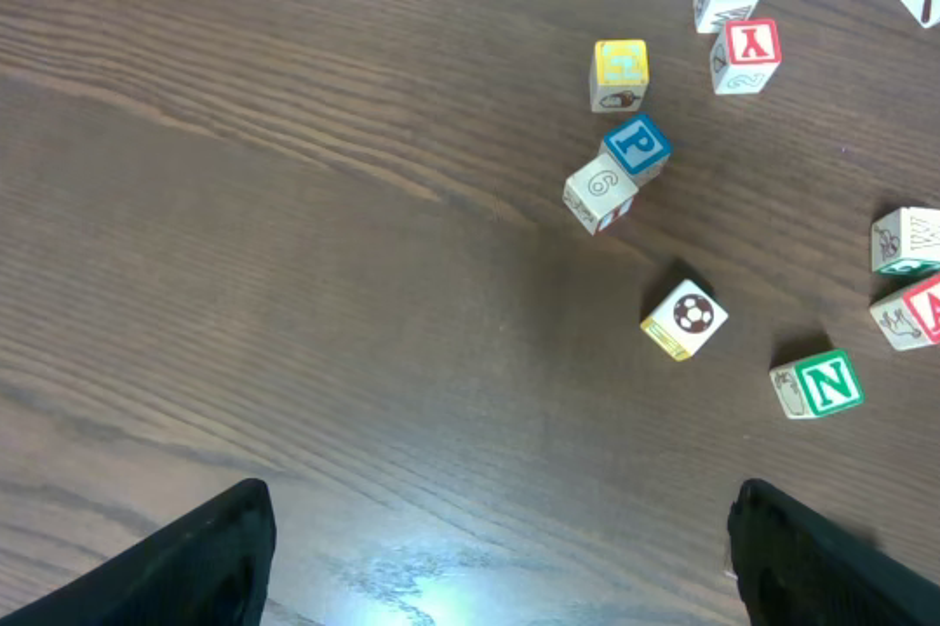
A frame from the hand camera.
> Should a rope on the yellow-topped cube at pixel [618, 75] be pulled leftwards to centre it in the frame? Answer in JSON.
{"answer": "yes"}
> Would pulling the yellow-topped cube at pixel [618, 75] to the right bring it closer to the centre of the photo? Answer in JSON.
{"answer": "no"}
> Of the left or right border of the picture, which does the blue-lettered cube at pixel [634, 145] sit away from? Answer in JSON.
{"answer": "left"}
